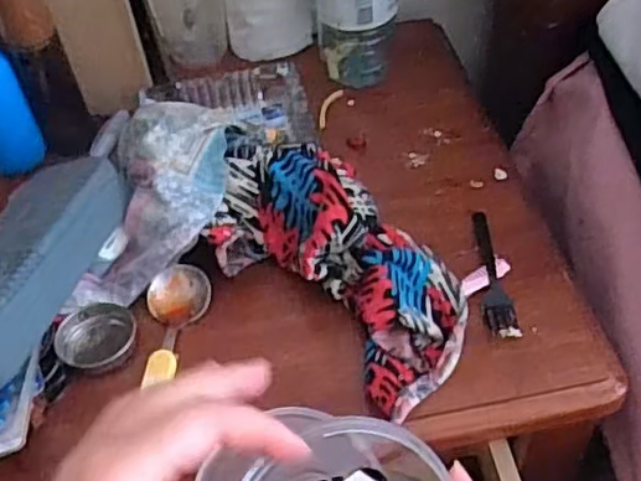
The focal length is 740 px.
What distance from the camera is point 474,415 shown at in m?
0.41

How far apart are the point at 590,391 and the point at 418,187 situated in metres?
0.19

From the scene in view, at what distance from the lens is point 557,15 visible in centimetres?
55.7

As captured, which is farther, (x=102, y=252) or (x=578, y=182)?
(x=578, y=182)

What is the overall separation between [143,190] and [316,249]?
11.3 cm

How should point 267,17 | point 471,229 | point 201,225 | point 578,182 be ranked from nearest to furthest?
point 201,225 → point 471,229 → point 578,182 → point 267,17

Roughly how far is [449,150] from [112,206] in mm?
245

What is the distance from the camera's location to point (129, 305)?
0.47 metres

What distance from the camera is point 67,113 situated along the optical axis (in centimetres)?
56.9

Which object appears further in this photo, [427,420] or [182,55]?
[182,55]

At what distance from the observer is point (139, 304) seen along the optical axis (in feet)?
1.55

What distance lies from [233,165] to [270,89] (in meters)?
0.13

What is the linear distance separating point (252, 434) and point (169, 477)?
35mm

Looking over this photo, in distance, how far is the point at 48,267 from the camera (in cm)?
41.4

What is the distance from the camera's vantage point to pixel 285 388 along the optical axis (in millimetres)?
427

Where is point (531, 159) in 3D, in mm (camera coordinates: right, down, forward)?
(182, -70, 633)

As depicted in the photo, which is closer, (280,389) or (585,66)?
(280,389)

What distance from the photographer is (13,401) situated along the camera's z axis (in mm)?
398

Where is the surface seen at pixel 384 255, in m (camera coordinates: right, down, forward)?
(0.039, 0.009, 0.448)

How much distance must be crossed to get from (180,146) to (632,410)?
13.46 inches

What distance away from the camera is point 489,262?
47.3 cm

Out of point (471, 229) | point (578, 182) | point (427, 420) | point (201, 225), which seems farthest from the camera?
point (578, 182)

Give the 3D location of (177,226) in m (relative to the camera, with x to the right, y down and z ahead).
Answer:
(-0.085, -0.008, 0.448)
